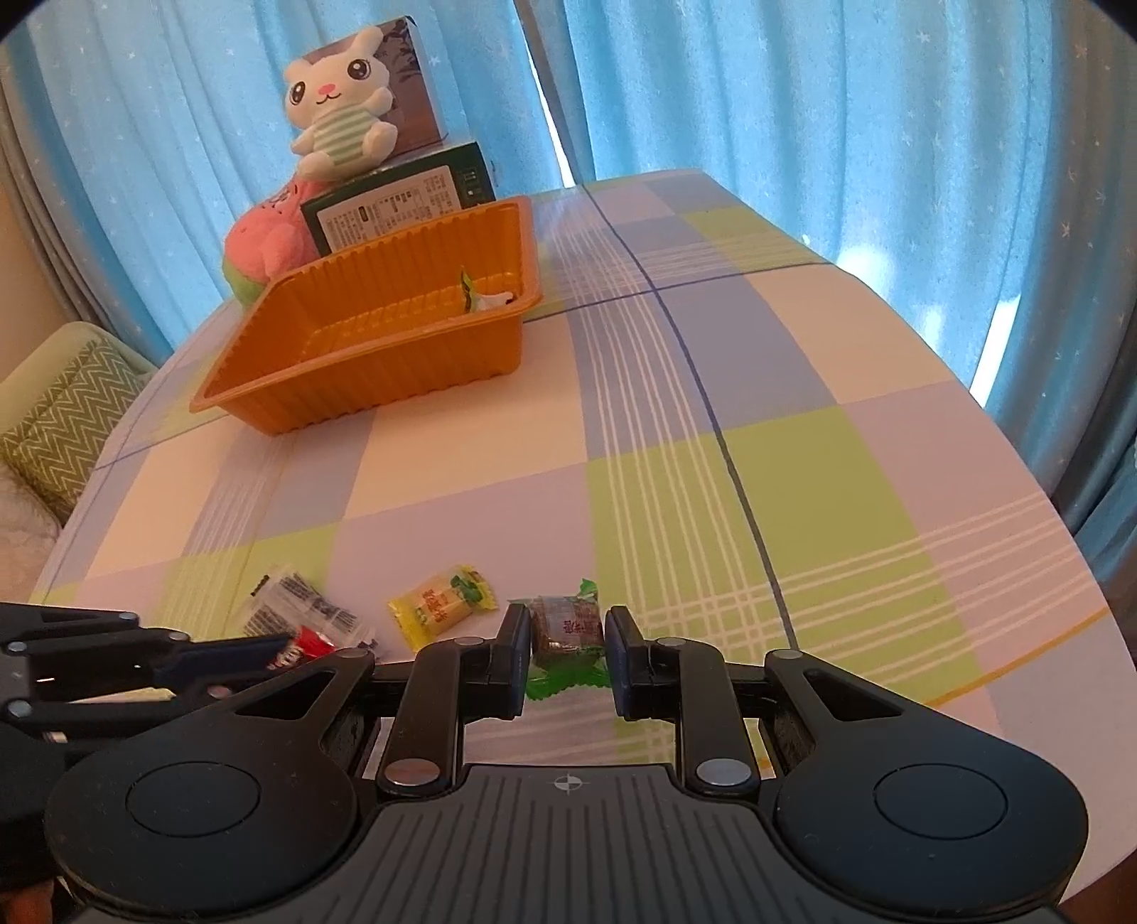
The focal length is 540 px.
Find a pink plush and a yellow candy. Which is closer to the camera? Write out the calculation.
Pink plush: at (271, 239), depth: about 51.9 cm
Yellow candy: at (441, 605), depth: about 22.5 cm
Compare the depths: 22.5 < 51.9
Closer to the camera: yellow candy
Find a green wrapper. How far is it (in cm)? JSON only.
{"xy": [567, 626], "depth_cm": 12.8}
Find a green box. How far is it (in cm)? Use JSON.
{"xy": [399, 203], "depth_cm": 47.5}
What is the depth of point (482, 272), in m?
0.46
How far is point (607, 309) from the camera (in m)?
0.39
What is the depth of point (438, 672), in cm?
8.3
